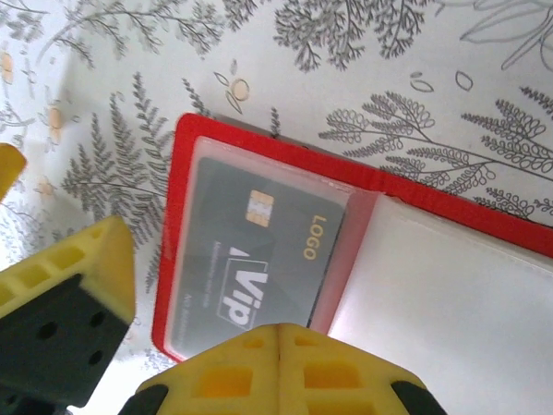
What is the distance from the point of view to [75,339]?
121 millimetres

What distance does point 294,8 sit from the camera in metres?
0.11

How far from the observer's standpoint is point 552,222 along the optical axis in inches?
3.49

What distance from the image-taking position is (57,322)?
11.2cm

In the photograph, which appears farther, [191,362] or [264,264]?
[264,264]

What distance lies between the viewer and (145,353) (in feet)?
0.62

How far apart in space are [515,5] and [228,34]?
87 millimetres

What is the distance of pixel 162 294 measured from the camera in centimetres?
15.6

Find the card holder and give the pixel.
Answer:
[456, 289]

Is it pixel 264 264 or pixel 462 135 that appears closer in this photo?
pixel 462 135

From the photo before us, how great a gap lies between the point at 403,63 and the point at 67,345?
0.450 ft

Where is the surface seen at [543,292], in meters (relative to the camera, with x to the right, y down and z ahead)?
(0.064, 0.020, 0.087)

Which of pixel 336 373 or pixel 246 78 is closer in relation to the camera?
pixel 336 373

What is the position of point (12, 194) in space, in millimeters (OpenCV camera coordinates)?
(-176, -9, 237)

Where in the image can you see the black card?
(253, 251)

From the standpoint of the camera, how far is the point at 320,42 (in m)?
0.11

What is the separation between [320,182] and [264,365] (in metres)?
0.06

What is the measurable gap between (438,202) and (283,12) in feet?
0.25

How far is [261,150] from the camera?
116mm
